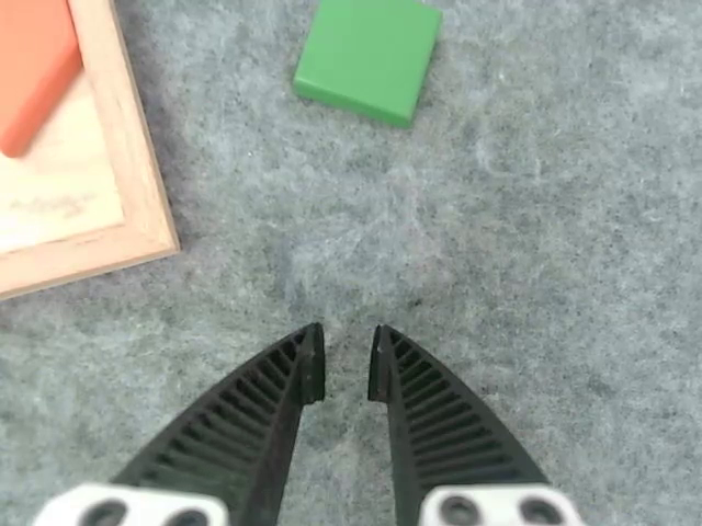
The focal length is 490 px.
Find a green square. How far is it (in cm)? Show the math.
Location: (370, 56)
Edges: (308, 33), (426, 69)
Apparent size = √((426 - 308)² + (69 - 33)²) = 123 px
Real size ≈ 3.5 cm
Depth = focal length × real size / apparent size = 490 × 3.5 / 123 = 13.9 cm
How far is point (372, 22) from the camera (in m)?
0.143
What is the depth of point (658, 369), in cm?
16.1
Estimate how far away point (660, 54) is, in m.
0.172
